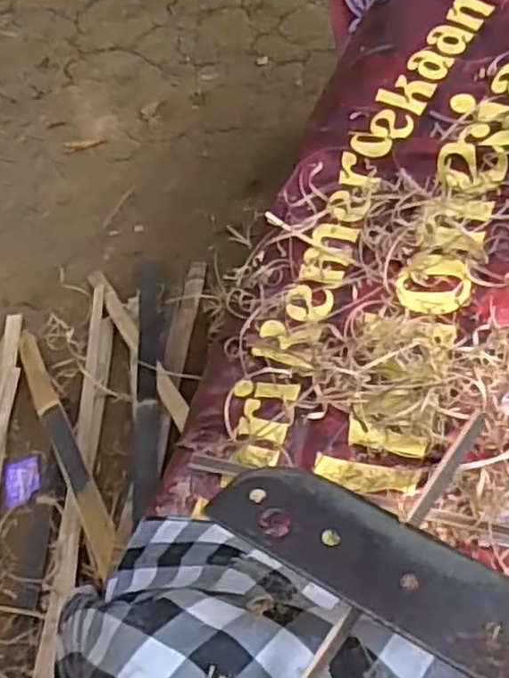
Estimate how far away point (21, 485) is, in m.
1.197
